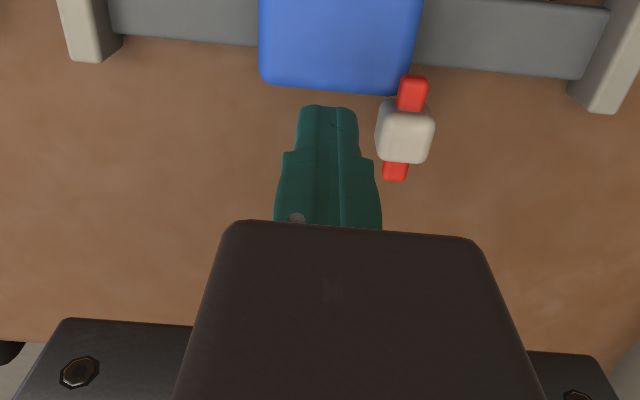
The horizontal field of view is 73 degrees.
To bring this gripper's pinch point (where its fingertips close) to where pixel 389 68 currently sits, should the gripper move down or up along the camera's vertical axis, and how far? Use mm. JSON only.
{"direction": "up", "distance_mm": 30}

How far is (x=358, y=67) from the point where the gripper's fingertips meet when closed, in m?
0.04

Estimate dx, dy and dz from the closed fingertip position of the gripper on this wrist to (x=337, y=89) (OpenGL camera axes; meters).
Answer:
(0.006, 0.023, -0.034)

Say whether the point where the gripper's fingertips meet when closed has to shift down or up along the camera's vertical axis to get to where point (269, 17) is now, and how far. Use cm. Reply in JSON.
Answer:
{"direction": "up", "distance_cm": 4.8}

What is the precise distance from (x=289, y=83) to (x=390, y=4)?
55 millimetres

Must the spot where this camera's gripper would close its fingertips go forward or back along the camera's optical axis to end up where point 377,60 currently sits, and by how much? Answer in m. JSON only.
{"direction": "forward", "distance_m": 0.024}

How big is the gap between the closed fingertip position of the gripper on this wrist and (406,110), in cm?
4.4

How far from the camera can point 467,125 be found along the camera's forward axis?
25.9 cm

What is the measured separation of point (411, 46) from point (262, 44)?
6.5 cm

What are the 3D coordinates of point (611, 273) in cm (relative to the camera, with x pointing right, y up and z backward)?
(22.1, -5.6, -32.8)

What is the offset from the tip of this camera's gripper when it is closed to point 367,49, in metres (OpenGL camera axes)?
(0.018, 0.037, -0.021)

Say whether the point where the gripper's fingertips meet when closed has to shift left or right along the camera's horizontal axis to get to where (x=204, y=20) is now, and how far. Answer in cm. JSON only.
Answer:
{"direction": "left", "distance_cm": 6.0}

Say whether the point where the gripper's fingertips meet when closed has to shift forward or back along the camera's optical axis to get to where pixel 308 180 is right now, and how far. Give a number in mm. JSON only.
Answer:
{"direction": "back", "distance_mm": 50}

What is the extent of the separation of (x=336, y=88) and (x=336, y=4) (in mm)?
36

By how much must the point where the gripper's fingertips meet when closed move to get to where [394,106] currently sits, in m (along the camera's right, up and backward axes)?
(0.031, 0.013, -0.027)

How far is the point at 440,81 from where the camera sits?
0.24m

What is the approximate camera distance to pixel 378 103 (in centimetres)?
25.2

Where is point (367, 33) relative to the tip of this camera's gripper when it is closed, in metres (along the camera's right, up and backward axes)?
(0.018, 0.042, -0.017)

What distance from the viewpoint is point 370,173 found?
124mm

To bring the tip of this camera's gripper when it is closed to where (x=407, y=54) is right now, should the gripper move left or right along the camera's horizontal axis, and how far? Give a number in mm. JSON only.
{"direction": "right", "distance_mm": 36}
